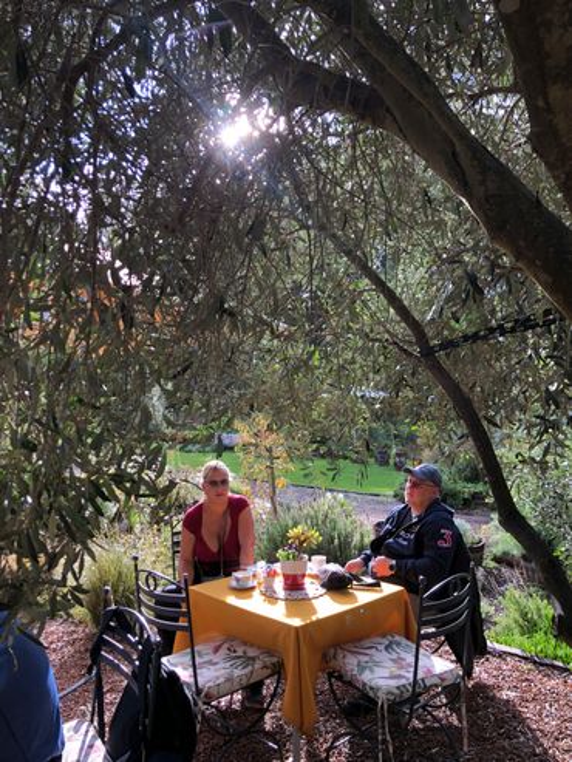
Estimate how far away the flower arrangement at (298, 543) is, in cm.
474.4
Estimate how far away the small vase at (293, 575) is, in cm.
428.5
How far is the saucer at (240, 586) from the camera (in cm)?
428.7
